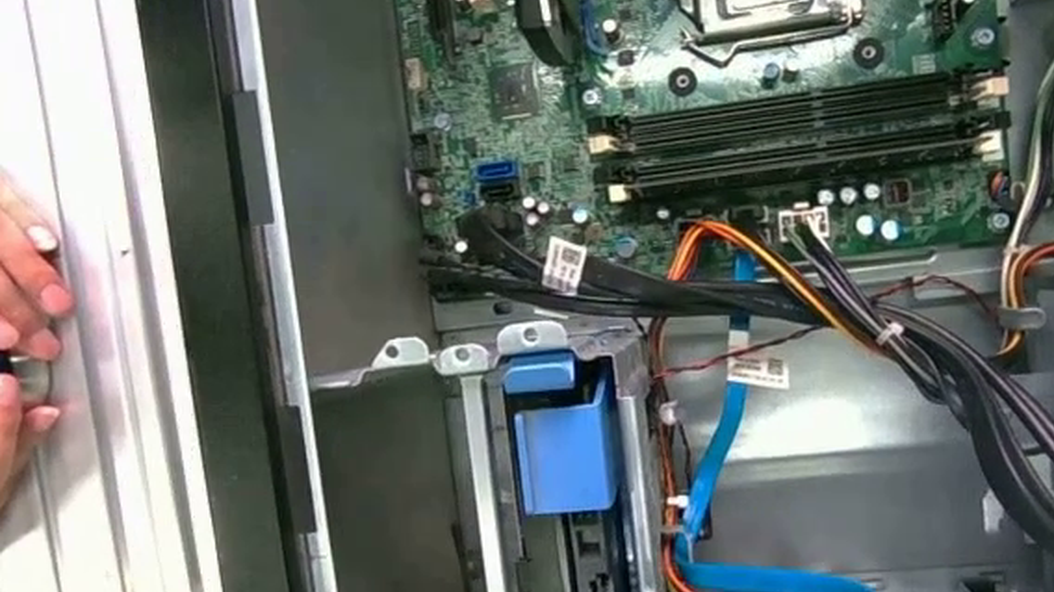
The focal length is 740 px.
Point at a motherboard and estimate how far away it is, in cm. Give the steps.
Position in the image: (633, 65)
Edge pixels: (407, 83), (1004, 83)
Size in pixels = 1004 - 407 = 597 px
Actual size ≈ 24.1 cm
Depth = focal length · actual size / size in pixels = 740 · 24.1 / 597 = 29.9 cm
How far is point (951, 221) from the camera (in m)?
0.297
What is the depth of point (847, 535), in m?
0.330
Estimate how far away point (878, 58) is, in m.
0.295
